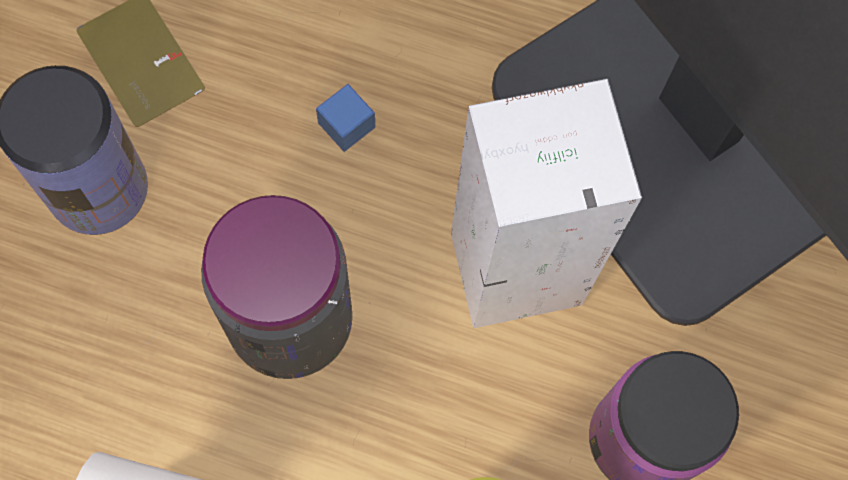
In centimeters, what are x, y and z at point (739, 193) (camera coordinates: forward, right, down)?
(83.7, 20.6, -3.0)

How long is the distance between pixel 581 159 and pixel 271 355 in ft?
0.730

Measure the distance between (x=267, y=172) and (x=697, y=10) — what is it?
298mm

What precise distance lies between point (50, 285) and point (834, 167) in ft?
1.582

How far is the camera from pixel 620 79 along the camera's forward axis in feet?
2.822

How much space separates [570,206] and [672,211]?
0.230 metres

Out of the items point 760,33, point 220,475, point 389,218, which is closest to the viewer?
point 760,33

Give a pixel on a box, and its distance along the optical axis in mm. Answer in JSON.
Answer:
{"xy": [540, 200], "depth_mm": 621}

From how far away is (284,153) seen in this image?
84.9cm

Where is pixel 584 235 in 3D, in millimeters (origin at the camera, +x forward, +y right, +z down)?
(665, 83, -2)

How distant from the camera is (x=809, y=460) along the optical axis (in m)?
0.796

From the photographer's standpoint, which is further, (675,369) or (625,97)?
(625,97)

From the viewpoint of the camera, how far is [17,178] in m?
0.839

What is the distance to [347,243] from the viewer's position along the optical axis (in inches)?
32.73

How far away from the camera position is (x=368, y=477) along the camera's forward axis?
0.786 metres

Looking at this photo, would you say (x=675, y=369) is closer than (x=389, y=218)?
Yes

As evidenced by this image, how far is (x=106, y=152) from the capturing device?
733mm

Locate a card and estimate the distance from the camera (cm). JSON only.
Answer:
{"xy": [140, 60], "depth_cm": 86.6}

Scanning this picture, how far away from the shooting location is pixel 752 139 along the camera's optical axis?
0.752m
